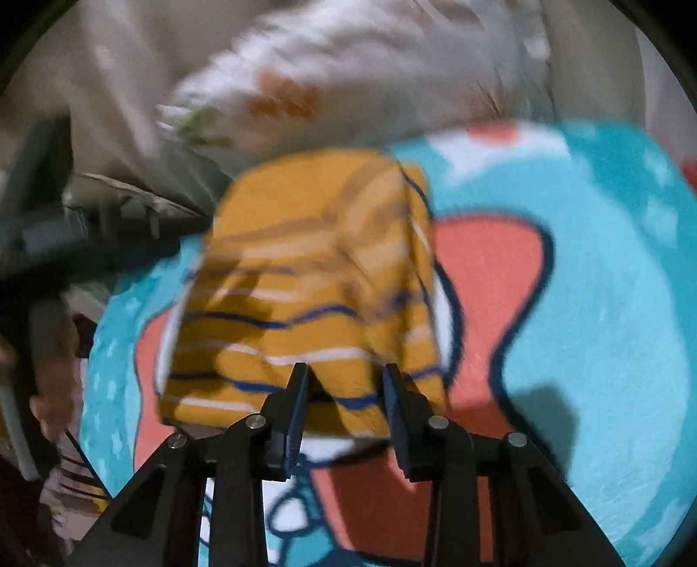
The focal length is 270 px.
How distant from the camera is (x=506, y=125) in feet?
0.683

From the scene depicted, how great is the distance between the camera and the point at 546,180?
162mm

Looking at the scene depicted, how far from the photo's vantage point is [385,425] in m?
0.111

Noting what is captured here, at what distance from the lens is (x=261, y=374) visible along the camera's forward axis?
138 mm

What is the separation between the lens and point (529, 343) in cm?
12.9

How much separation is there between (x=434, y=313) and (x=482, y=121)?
9.45 inches

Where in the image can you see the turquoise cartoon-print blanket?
(610, 327)

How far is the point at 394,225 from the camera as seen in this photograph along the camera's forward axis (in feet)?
0.542

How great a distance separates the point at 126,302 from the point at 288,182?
1.643 feet

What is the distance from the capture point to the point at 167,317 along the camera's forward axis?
12.61 inches

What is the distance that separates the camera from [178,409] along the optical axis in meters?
0.142

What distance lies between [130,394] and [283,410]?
39.0 cm

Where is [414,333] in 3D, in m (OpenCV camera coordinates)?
(0.037, 0.019, 0.140)

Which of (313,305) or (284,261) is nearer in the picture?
(313,305)

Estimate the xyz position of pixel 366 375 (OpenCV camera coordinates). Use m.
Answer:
(0.010, 0.034, 0.116)

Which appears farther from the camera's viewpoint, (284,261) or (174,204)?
(174,204)

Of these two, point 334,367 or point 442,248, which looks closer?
point 334,367

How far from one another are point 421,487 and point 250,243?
0.210m
